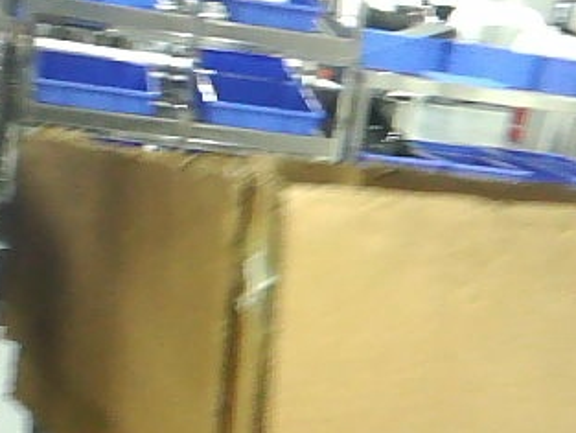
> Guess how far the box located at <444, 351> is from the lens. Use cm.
46.1cm or so.
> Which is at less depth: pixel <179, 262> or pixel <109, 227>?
pixel <179, 262>
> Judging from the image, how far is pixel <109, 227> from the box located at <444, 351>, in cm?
That's roughly 19.0cm.
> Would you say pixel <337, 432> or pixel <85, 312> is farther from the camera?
The more distant is pixel <85, 312>.
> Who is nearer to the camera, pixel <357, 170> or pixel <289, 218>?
Should be pixel <289, 218>.
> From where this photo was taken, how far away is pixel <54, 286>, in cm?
The depth is 57.2cm.
